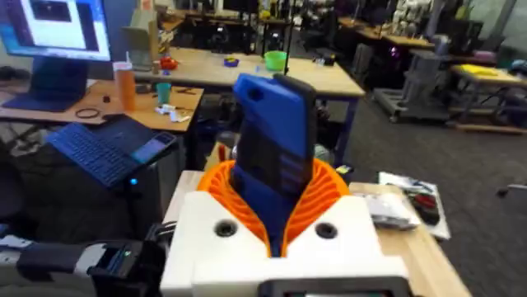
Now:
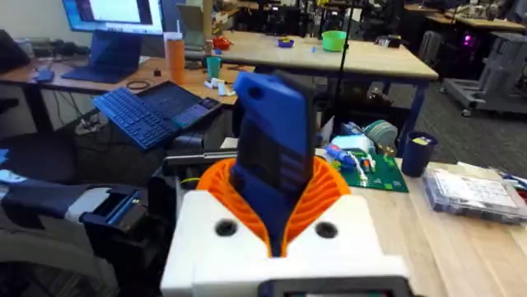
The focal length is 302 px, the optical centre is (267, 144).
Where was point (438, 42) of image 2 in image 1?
[369, 54]
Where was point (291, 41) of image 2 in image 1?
[237, 60]
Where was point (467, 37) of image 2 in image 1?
[393, 49]
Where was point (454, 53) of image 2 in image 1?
[382, 65]
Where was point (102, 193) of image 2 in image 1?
[99, 249]
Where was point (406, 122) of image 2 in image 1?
[341, 135]
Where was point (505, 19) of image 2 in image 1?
[420, 37]
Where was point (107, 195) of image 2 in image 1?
[104, 250]
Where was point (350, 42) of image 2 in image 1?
[290, 62]
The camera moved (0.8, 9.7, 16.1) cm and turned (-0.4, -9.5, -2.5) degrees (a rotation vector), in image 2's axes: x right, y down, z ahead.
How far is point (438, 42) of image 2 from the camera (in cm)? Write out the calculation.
Match in image 1: (369, 54)
Lens distortion: small
Without the rotation = (369, 54) rotated by (0.4, 9.5, 2.5) degrees = (433, 51)
Shift in y = 51 - 42 = 9 px, too small to triangulate
Depth: about 452.0 cm
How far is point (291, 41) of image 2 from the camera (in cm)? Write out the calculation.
Match in image 1: (237, 60)
Lens distortion: small
Without the rotation = (237, 60) rotated by (0.4, 9.5, 2.5) degrees = (291, 58)
Shift in y = 58 - 41 = 17 px
Pixels from centre = 58 - 144 = -86 px
Depth = (focal length * move down - pixels from centre * move ahead) / shift = (302 * 9.7 - (-86) * 16.1) / 17 = (2929.4 - (-1384.6)) / 17 = 4314 / 17 = 253.8 cm
